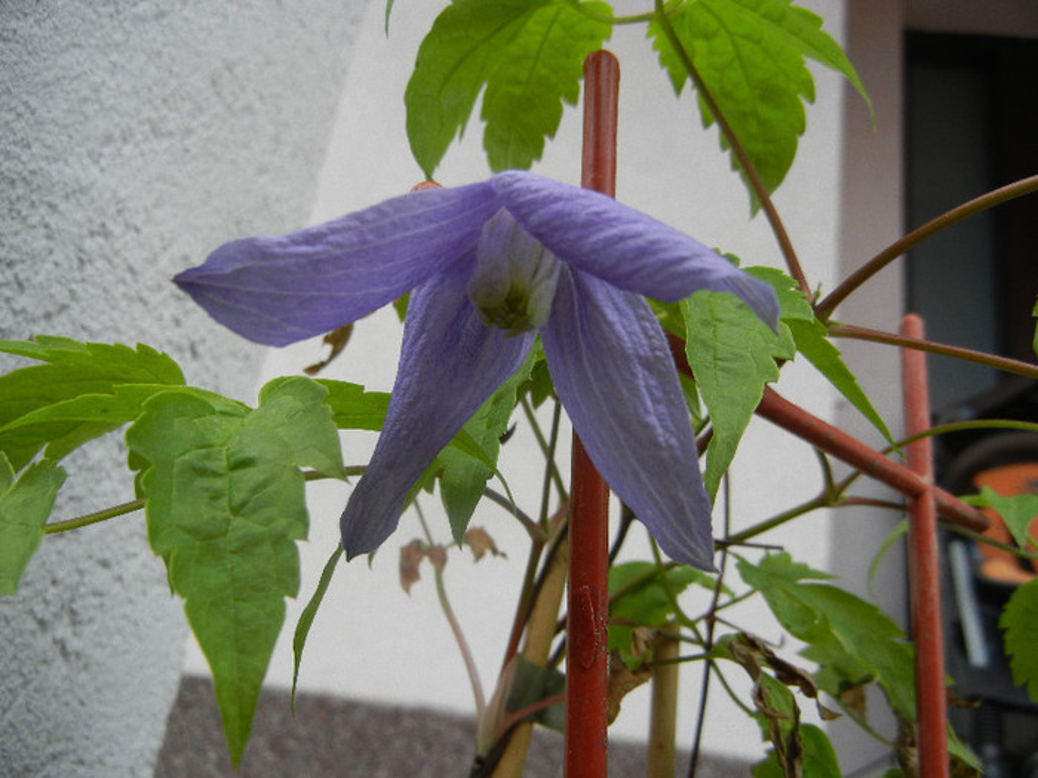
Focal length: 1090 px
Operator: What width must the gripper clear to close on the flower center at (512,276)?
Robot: I'd say 13 mm.
